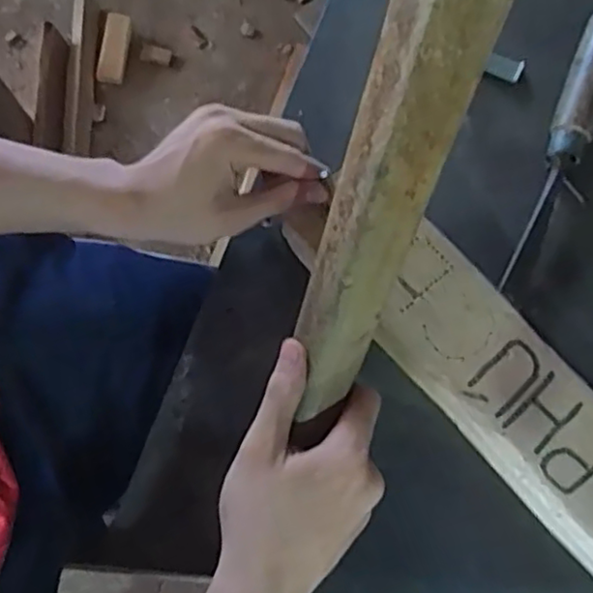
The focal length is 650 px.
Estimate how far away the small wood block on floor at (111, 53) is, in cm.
128.1
